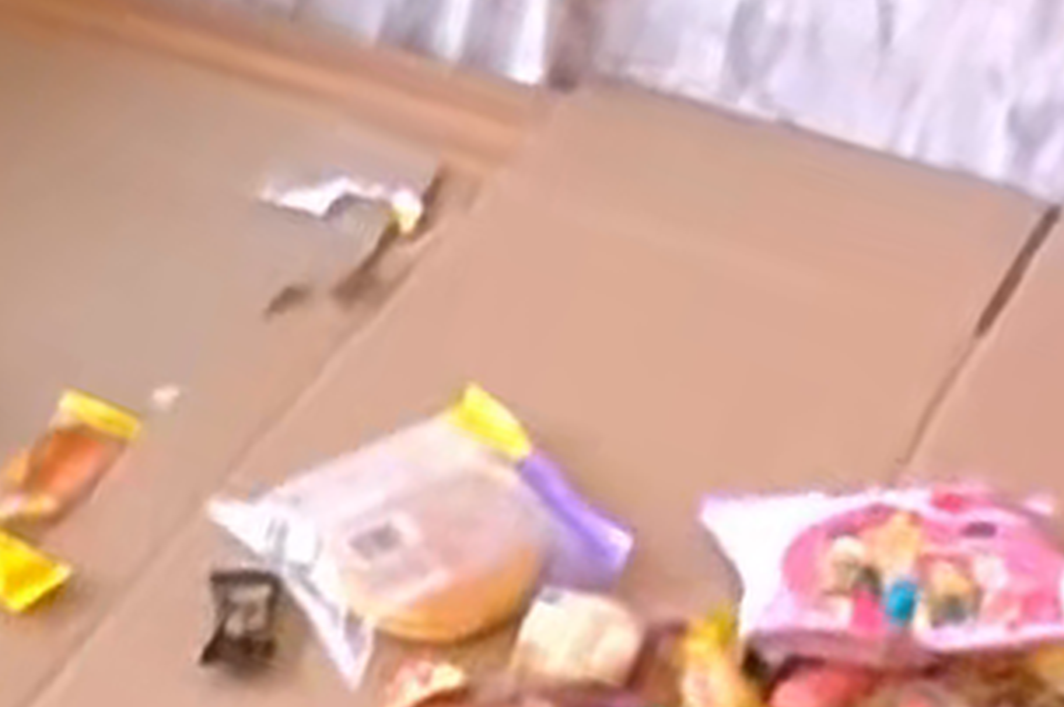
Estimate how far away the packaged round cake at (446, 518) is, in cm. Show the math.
Endpoints: (207, 510), (632, 553)
Physical size ≈ 14.9 cm
Size in the image = √((632 − 207)² + (553 − 510)²) = 427 px
Focal length ≈ 2210 px
Depth = focal length × physical size ÷ size in the image = 2210 × 14.9 ÷ 427 = 77.1 cm
